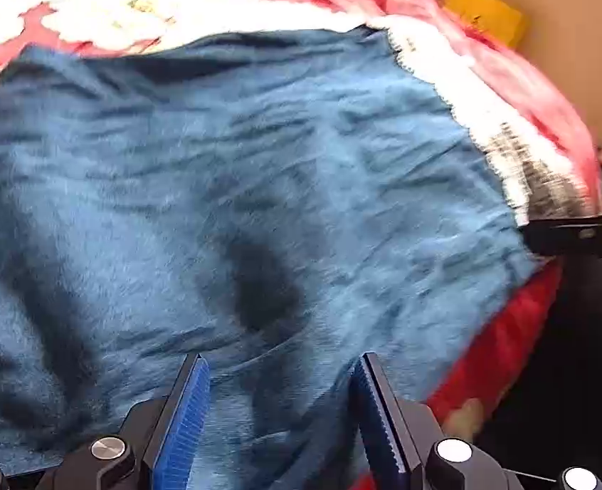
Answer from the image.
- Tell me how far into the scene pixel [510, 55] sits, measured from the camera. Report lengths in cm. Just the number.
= 40.5
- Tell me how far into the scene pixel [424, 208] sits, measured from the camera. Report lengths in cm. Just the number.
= 19.6
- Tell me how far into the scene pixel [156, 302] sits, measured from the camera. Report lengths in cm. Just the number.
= 13.2
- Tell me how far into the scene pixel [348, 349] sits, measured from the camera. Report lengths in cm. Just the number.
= 14.0
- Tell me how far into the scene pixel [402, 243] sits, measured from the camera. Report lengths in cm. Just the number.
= 17.8
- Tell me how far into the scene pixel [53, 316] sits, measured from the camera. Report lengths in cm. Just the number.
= 11.4
